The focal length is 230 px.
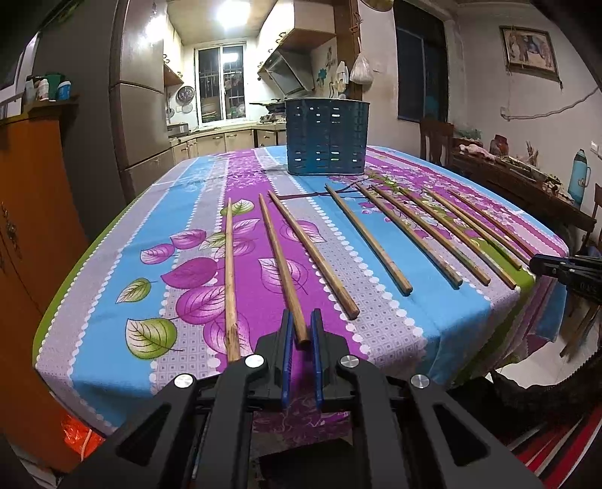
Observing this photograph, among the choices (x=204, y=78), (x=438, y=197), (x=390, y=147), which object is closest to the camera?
(x=438, y=197)

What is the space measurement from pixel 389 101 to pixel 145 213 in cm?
188.1

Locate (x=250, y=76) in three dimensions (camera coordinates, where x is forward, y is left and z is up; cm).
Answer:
(271.8, 75.8, 277.1)

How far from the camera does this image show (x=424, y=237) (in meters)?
0.218

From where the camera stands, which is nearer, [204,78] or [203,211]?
[203,211]

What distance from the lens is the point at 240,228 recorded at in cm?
23.6

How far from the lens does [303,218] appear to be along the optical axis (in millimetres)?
252

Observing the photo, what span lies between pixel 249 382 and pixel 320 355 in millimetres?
29

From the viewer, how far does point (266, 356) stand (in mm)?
82

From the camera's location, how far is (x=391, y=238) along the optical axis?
0.707 feet

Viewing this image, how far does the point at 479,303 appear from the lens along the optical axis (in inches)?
5.32

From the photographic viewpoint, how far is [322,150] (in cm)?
37.6

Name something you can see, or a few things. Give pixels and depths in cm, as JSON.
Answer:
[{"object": "blue slotted holder", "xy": [326, 137], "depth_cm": 36.3}]

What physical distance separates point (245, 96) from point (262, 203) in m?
3.649

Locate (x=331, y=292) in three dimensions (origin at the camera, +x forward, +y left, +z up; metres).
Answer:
(0.156, -0.021, -0.025)

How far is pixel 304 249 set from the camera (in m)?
0.202

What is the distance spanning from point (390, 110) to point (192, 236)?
6.221 ft

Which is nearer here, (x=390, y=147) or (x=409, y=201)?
(x=409, y=201)
